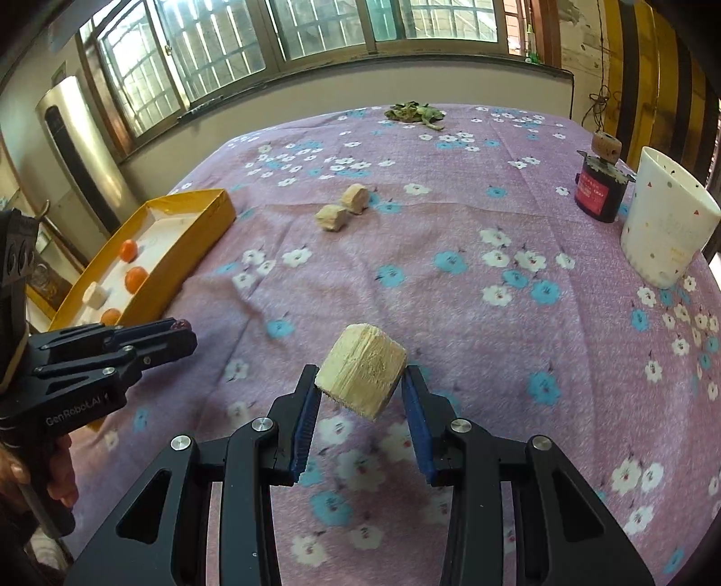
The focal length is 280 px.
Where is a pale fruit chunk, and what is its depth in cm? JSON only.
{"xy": [359, 375], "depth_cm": 10.2}
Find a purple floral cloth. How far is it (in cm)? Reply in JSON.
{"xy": [517, 302], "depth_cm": 16.8}
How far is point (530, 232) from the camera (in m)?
0.21
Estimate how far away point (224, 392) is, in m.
0.17
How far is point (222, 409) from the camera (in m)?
0.16
